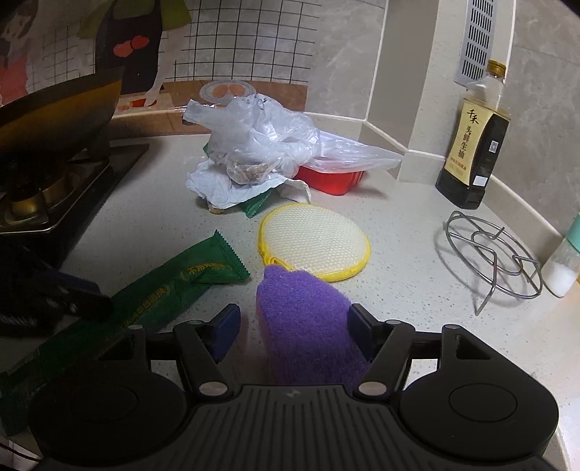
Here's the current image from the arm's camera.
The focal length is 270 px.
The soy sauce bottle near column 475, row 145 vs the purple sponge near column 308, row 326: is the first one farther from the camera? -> Yes.
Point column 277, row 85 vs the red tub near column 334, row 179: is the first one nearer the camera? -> No.
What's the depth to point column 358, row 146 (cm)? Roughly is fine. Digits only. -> 29
